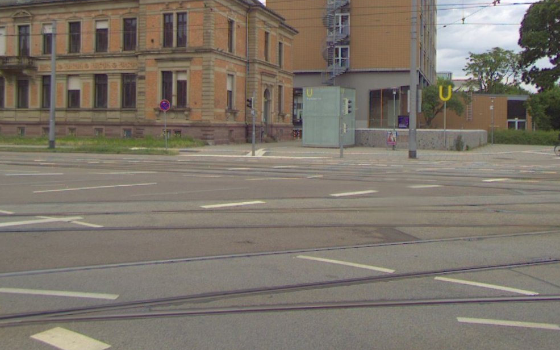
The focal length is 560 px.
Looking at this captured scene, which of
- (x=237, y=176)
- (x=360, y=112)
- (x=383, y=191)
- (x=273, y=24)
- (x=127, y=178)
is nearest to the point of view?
(x=383, y=191)

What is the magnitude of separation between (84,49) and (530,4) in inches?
2523

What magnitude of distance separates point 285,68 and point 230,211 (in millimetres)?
48201

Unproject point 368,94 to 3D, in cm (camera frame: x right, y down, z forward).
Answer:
(1071, -935, 6768)

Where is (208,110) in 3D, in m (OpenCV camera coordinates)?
(-5.16, -4.41, 39.33)

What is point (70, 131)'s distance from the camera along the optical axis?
39.5 meters

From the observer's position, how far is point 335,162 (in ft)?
67.0

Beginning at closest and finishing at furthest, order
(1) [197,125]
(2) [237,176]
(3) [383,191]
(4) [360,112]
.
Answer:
(3) [383,191] → (2) [237,176] → (1) [197,125] → (4) [360,112]

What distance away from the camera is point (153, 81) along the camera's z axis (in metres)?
40.4

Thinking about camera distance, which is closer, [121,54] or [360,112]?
[121,54]

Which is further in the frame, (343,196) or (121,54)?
(121,54)

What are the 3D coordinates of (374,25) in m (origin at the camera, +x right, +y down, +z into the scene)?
(10.63, -16.20, 62.40)

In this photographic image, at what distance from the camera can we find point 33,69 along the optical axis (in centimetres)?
4460

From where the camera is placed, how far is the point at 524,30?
7759 centimetres

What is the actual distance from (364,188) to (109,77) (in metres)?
34.2

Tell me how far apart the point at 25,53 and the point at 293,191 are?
129 ft

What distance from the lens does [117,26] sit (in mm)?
41864

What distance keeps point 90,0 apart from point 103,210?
38048mm

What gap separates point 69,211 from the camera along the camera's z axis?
8973mm

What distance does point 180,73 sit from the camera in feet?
131

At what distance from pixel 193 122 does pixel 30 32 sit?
56.1 feet

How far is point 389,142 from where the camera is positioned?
3878 centimetres

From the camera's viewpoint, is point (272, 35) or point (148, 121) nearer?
point (148, 121)
